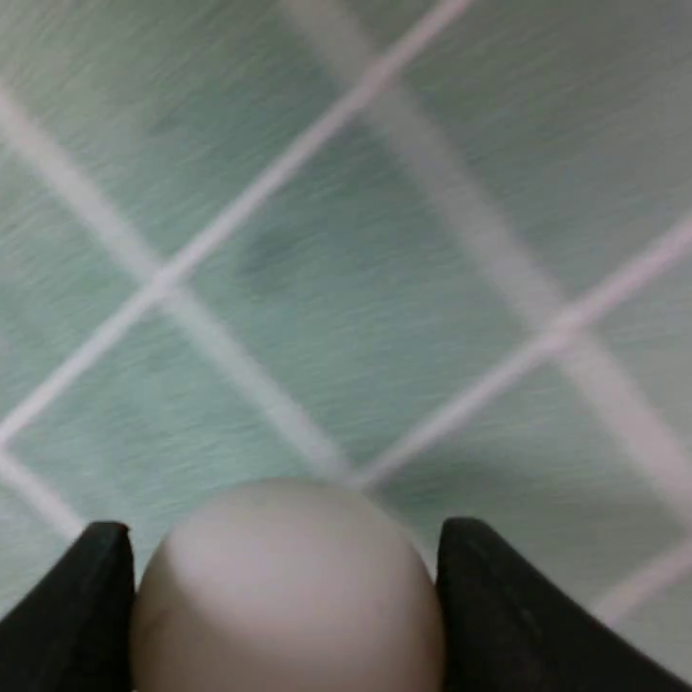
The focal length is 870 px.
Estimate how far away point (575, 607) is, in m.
0.09
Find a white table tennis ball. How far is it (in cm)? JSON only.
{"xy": [288, 606], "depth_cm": 9.1}
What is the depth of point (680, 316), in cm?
12.7
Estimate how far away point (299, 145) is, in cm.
12.1
